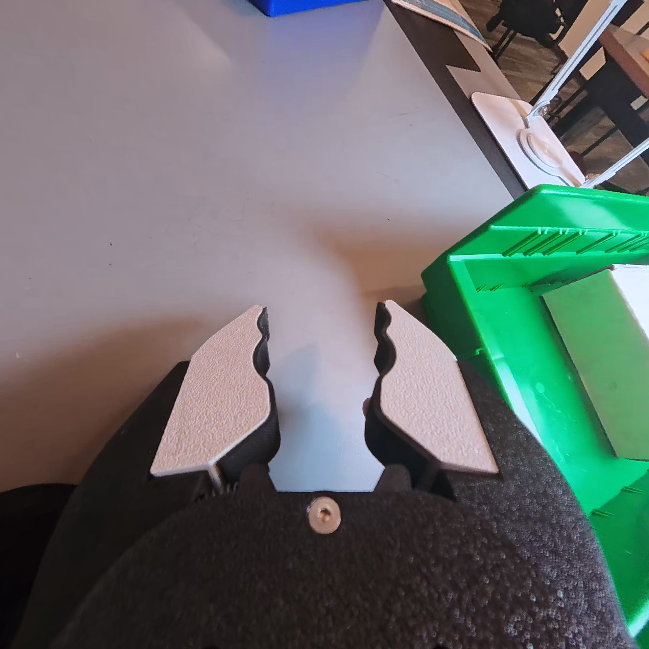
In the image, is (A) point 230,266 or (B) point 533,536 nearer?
(B) point 533,536

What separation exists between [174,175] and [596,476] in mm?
387

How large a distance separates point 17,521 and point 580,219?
1.019 feet

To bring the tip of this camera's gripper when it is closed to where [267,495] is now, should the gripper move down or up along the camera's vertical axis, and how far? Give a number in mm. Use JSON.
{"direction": "down", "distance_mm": 41}

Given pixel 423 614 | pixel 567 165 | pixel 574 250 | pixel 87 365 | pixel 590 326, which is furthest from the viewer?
pixel 567 165

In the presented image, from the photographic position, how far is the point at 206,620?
0.038m

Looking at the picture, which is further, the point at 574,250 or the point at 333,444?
the point at 574,250

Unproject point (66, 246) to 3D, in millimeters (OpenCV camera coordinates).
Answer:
(-140, -42, 148)

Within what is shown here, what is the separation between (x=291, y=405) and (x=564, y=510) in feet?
0.408

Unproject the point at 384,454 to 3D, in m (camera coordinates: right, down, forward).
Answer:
(0.016, 0.035, 0.073)

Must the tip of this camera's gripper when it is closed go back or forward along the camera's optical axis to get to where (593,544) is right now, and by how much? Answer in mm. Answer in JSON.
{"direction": "back", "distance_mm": 95}

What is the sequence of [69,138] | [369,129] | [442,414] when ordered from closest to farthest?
[442,414]
[69,138]
[369,129]

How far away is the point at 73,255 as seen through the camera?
0.147 metres

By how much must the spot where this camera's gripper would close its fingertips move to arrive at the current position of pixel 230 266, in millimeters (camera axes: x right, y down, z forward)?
(-60, -29, 31)

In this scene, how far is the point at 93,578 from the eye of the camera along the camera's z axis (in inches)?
1.78

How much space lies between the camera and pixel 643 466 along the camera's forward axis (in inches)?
9.29

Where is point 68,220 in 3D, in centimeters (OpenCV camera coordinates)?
(-14.3, -5.8, 15.2)

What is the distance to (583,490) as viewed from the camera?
0.205 m

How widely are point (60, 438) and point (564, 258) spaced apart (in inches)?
13.73

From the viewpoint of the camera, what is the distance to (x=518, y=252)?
0.193 metres

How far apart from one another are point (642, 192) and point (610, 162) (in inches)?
35.01

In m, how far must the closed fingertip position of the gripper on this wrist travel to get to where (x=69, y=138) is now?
0.192

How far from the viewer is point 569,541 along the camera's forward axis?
0.050 metres

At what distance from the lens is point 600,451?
0.226m

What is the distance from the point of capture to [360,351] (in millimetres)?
187

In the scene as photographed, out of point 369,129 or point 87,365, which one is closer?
point 87,365

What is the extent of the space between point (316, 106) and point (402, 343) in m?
0.274
